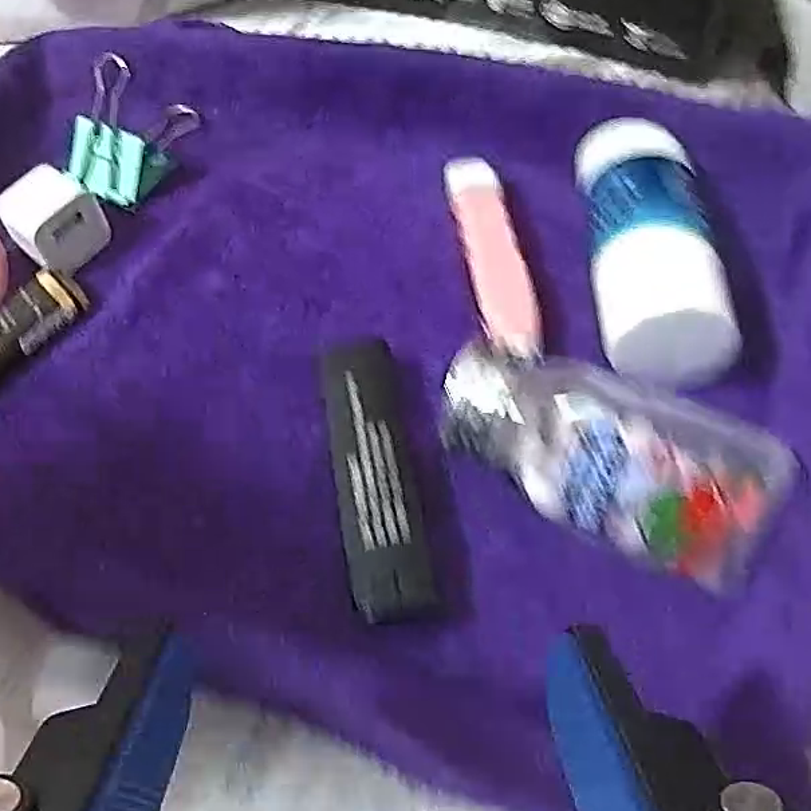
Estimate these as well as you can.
If one arm comes in from the left edge of the photo and another from the right, which arm is nearer to the white charger cube located at <47, 217>, left or right?
A. left B. right

A. left

To drag a cursor across this photo from the teal binder clip located at <118, 160> to the white bottle located at <657, 251>, which way would you move the mouse, right or left?
A. right B. left

A. right

For someone standing behind the camera and looking the same way, is the white charger cube located at <47, 217> to their left or right?
A. right B. left

B. left

